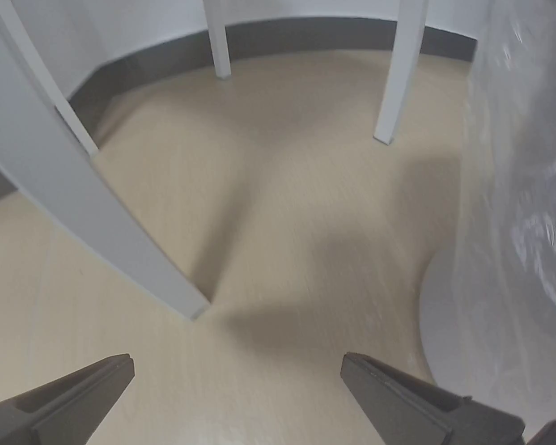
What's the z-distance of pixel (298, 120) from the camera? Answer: I'd estimate 353 mm.
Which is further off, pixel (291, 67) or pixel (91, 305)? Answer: Pixel (291, 67), I'd say.
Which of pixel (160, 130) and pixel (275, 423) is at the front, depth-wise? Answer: Pixel (275, 423) is the nearer one.
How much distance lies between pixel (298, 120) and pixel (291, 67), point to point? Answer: Best guess: 244 mm.
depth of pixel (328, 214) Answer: I'd say 249 mm.
